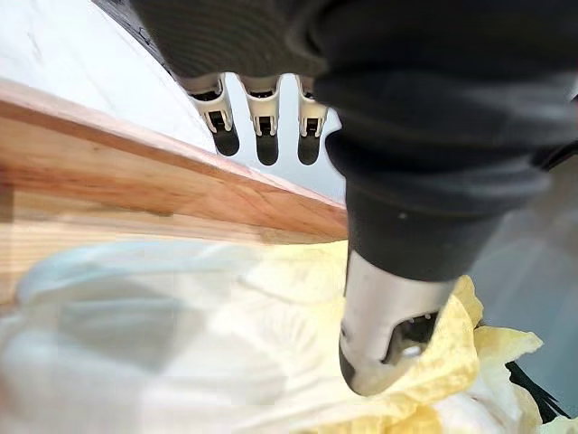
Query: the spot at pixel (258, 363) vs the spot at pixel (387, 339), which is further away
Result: The spot at pixel (258, 363)
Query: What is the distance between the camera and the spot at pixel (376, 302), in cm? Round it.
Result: Around 8 cm
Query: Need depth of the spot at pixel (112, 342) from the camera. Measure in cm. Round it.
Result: Around 12 cm
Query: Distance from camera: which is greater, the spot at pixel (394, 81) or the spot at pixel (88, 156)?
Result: The spot at pixel (88, 156)
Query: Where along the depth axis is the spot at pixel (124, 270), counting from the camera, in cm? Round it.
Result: Around 14 cm
